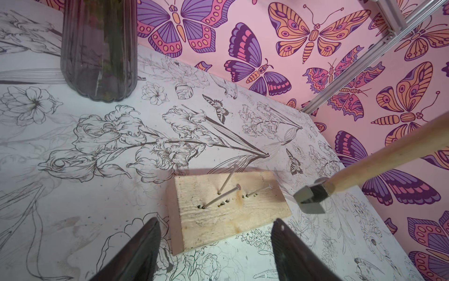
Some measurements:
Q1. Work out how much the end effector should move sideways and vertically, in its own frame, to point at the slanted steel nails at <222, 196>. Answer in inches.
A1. 0.3 inches right, then 3.1 inches down

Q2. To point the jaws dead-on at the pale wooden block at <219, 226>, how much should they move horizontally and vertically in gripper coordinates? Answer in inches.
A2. 0.1 inches right, then 3.7 inches down

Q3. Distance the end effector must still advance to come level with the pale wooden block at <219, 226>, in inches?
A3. roughly 2.6 inches

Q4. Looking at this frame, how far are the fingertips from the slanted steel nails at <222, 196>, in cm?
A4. roughly 12.8 centimeters

